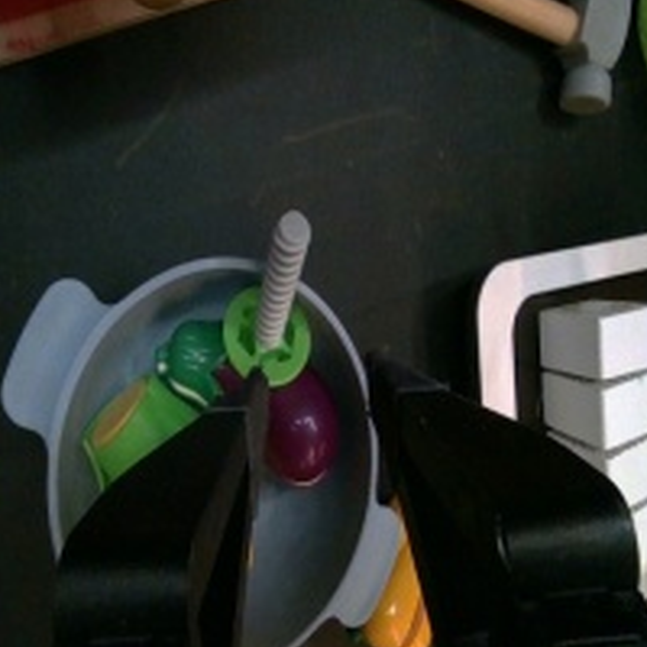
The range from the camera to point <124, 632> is 0.07m.
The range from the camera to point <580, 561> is 0.07m.
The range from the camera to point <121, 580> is 0.07m.
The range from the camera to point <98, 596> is 0.07m.
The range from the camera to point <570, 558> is 0.07m.
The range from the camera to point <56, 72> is 0.22m.
